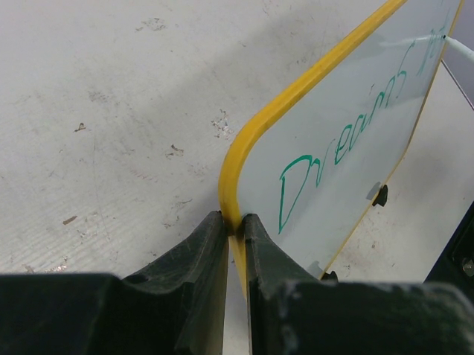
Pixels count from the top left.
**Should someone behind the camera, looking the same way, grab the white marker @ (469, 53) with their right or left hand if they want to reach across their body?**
Left.

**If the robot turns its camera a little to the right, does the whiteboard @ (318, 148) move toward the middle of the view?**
Yes.

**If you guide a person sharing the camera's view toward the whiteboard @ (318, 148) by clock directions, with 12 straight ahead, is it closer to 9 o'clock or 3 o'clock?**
3 o'clock.

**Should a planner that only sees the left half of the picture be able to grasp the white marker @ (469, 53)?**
No.

